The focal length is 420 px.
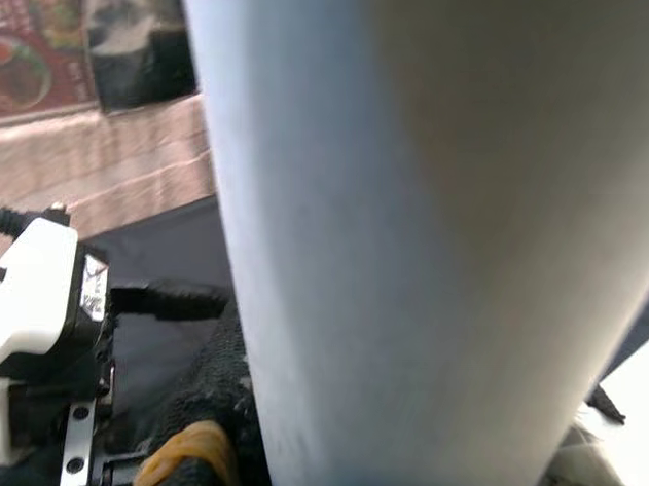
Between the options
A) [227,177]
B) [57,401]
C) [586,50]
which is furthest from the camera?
[57,401]

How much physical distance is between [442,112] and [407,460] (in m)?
0.051

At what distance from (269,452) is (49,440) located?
5.44 inches

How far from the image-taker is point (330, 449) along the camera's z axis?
0.065 m

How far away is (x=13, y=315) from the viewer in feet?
0.421

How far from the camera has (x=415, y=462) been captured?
6.3cm

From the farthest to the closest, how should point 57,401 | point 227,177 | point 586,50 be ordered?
point 57,401, point 227,177, point 586,50

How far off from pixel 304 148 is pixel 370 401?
0.118 ft

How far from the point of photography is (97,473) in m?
0.153

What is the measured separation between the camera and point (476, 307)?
48 mm

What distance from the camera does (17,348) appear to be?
134 millimetres

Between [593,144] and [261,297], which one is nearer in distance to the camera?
[593,144]

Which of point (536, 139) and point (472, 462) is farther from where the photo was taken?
point (472, 462)

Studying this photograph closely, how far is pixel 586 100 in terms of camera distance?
0.118ft

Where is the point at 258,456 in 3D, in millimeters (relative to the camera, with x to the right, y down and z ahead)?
(-11, 36, 71)

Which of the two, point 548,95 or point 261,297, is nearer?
point 548,95

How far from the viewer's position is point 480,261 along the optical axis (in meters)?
0.045

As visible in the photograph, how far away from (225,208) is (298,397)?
30 mm

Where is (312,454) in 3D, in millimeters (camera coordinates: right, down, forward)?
(-2, 34, 66)

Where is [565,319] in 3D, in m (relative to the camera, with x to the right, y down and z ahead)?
(0.029, 0.009, 0.050)

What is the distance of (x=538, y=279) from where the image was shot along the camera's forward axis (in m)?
0.046

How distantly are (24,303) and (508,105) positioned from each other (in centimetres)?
14.8

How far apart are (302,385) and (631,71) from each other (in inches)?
2.08
